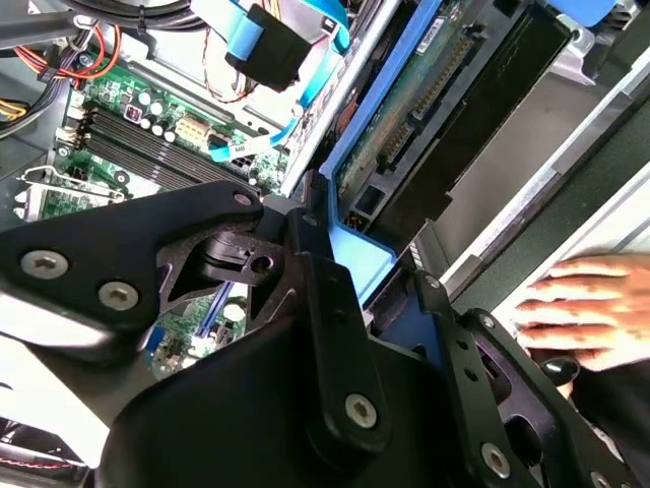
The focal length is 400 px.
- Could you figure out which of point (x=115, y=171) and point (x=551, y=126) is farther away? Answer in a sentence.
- Point (x=115, y=171), it's more distant.
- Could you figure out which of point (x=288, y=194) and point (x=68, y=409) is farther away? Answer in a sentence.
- Point (x=288, y=194), it's more distant.
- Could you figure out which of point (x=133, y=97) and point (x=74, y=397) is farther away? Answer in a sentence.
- Point (x=133, y=97), it's more distant.
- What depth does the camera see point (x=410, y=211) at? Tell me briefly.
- Somewhere near 143 mm.
